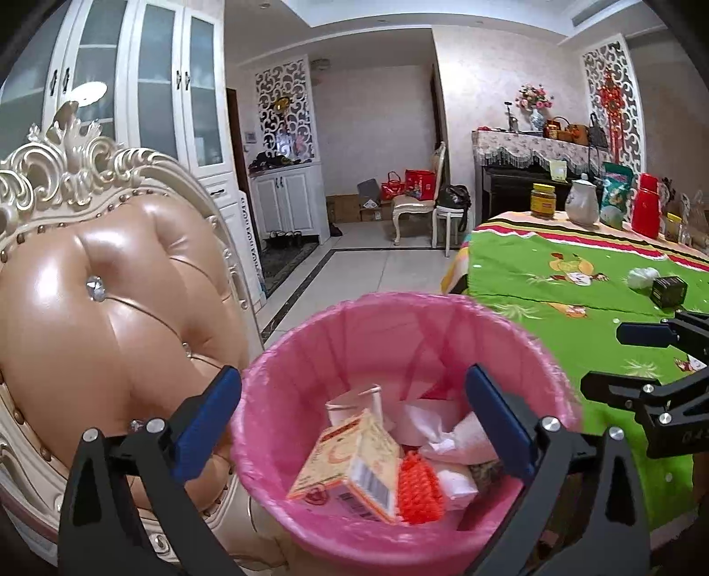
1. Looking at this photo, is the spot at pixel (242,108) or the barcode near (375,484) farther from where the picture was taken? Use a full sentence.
In terms of distance to the camera, between the spot at pixel (242,108) and the barcode near (375,484) the larger belongs to the spot at pixel (242,108).
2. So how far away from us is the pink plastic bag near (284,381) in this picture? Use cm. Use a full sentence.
The pink plastic bag near (284,381) lies at roughly 22.0 cm from the camera.
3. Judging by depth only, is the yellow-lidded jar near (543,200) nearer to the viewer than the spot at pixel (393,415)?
No.
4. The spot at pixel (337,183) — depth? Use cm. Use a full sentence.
Measured from the camera, the spot at pixel (337,183) is 395.4 cm away.
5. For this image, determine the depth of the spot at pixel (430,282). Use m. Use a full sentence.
The distance between the lens and the spot at pixel (430,282) is 2.084 m.
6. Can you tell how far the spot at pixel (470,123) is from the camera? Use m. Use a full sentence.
The spot at pixel (470,123) appears at a camera distance of 2.166 m.
